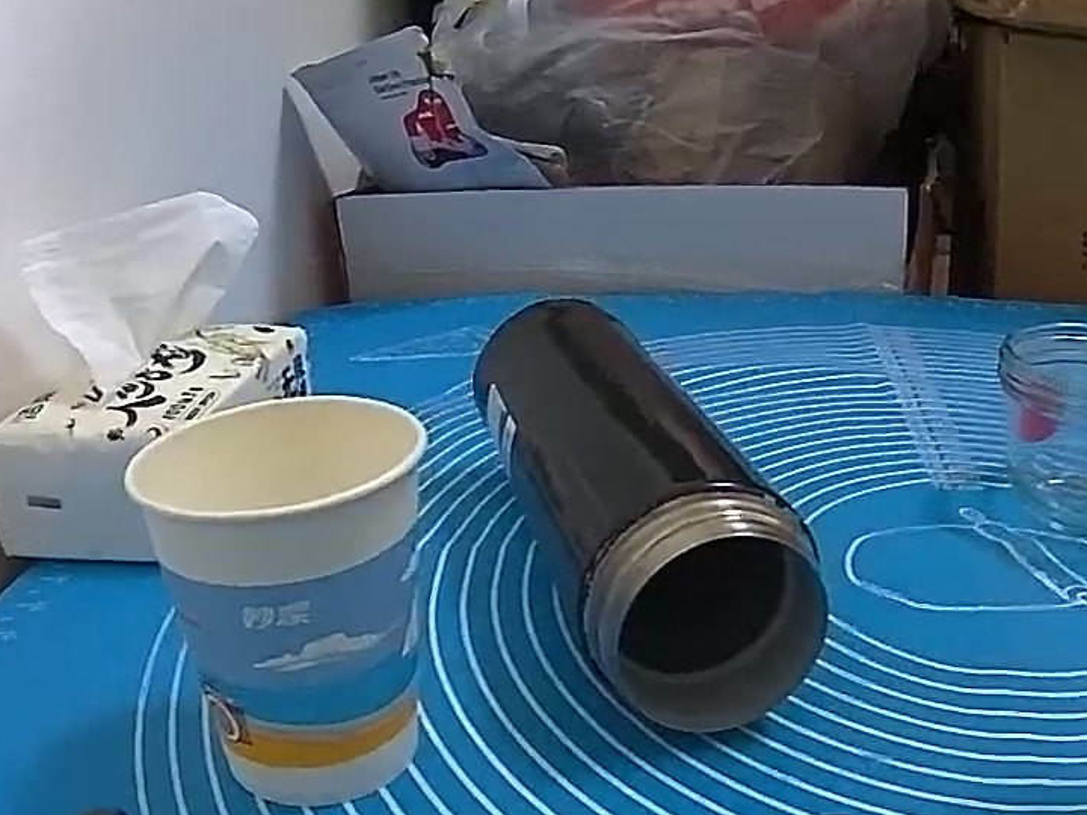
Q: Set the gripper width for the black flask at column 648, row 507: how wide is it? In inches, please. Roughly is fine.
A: My estimate is 2 in.
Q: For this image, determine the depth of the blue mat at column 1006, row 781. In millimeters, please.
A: Roughly 260 mm from the viewpoint.
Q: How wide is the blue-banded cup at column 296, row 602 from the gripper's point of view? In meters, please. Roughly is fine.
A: Something like 0.06 m.
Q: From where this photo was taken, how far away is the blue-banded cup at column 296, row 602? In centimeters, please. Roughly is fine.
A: Close to 25 cm.
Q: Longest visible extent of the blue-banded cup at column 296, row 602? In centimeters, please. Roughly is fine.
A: 10 cm, roughly.
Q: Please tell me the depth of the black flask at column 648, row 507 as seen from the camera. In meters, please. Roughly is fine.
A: It's 0.27 m away.
